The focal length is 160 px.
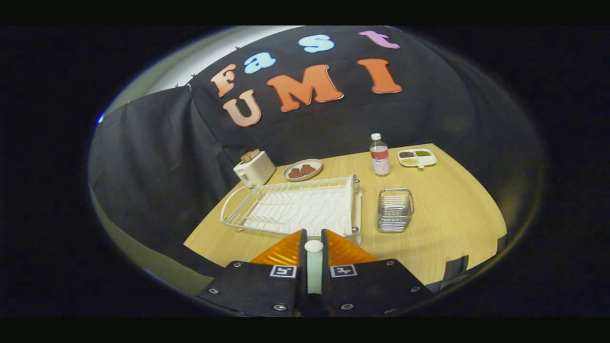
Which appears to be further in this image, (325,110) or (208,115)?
(208,115)

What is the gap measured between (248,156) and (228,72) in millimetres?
644

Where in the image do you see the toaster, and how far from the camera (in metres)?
[254, 167], 0.687 metres

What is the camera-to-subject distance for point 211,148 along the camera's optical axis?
93.6 cm

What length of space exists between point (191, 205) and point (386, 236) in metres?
1.141

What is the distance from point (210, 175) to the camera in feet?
3.184

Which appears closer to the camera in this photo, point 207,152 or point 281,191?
point 281,191

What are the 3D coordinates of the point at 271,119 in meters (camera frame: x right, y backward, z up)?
(-0.212, -0.794, 0.368)

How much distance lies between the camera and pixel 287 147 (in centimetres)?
87.7

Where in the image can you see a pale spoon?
(313, 266)

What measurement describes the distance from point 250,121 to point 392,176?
2.689 ft

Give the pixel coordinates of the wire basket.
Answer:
(395, 209)

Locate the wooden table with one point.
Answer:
[448,224]

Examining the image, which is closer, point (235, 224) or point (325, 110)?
point (235, 224)

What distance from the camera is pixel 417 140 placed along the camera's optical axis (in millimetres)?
641

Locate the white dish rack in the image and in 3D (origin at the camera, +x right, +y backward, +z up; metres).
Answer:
(291,209), at (-0.061, -0.510, -0.123)

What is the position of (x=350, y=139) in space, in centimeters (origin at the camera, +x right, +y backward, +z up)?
(20.9, -74.8, 22.3)

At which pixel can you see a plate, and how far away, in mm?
(302, 170), 731 mm

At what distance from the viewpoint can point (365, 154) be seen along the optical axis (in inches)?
28.63

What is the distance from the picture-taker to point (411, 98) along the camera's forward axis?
529 mm

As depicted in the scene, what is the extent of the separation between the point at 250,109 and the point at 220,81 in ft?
1.107

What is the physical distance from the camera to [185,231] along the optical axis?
0.752 m

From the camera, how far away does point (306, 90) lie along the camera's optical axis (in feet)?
2.130
